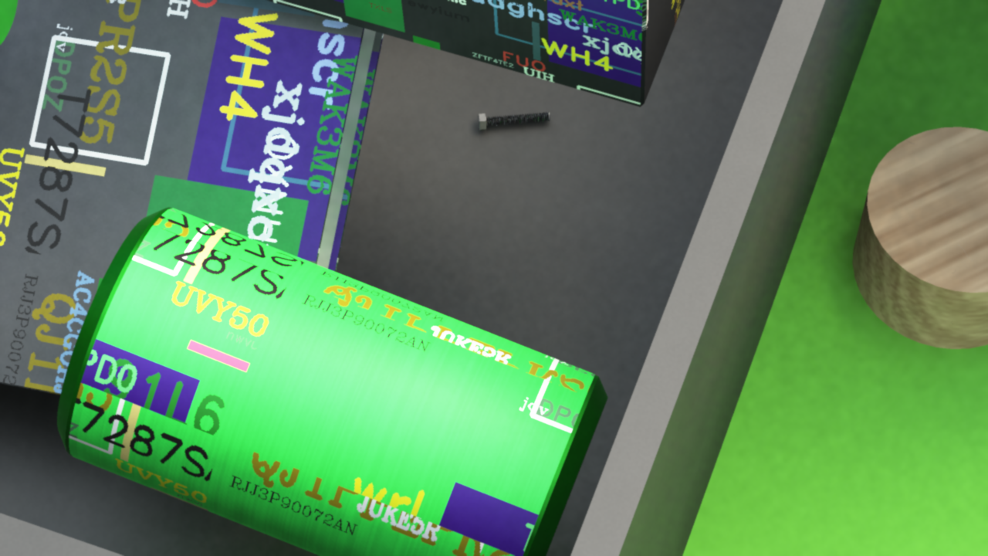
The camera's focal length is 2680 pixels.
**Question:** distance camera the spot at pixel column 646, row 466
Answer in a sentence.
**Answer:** The depth of the spot at pixel column 646, row 466 is 0.557 metres.

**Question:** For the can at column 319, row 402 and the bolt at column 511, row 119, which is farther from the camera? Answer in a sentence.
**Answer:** Depth comparison of the can at column 319, row 402 and the bolt at column 511, row 119: the farther is the bolt.

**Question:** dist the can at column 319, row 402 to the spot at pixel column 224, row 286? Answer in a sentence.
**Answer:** As the crow flies, the can at column 319, row 402 to the spot at pixel column 224, row 286 is 0.037 metres.

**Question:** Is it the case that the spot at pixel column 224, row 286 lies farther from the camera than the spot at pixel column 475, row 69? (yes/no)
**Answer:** no

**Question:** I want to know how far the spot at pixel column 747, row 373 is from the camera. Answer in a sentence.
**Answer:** The spot at pixel column 747, row 373 sits 0.761 metres from the camera.

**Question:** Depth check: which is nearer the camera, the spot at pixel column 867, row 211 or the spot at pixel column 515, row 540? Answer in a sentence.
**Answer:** Between the spot at pixel column 515, row 540 and the spot at pixel column 867, row 211, the nearer to the camera turns out to be the spot at pixel column 515, row 540.

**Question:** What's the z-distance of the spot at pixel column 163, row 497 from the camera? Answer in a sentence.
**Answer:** In camera coordinates, the spot at pixel column 163, row 497 has a depth of 0.737 metres.

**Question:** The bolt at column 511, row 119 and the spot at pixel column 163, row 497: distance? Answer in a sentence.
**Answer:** The spot at pixel column 163, row 497 lies at a distance from the bolt at column 511, row 119 of about 0.157 metres.

